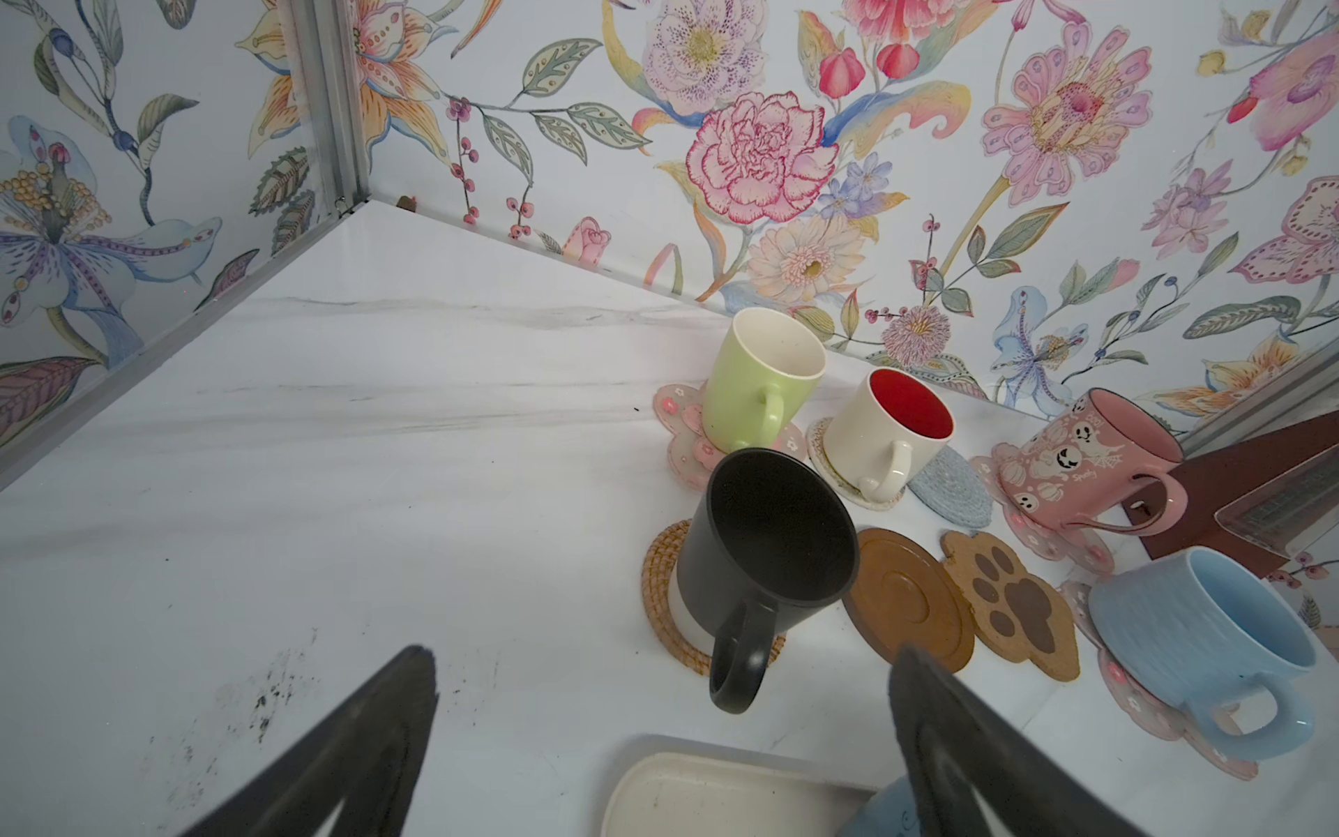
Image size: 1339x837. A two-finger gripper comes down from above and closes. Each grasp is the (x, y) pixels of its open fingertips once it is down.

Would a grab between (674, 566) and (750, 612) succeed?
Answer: No

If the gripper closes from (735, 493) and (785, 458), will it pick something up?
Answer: No

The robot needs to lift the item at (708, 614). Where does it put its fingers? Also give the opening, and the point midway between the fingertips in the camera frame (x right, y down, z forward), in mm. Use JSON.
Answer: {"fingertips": [[671, 520], [800, 652]], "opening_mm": 90, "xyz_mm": [37, 87, 250]}

